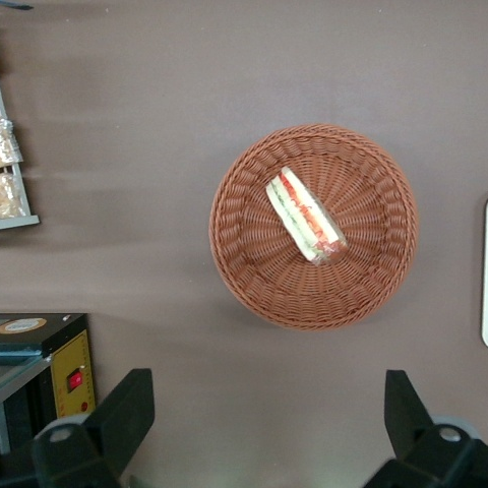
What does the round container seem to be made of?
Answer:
Woven wicker or a similar material
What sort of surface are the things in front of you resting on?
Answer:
A plain, smooth greyish-brown surface
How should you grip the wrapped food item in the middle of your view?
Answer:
Gently, without squashing it
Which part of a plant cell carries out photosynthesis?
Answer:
The chloroplast
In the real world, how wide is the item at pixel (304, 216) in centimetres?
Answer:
Around 5.3 centimeters
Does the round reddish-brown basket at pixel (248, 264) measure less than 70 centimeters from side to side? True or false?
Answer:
True
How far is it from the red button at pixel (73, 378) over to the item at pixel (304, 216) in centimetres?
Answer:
Around 41.9 centimeters
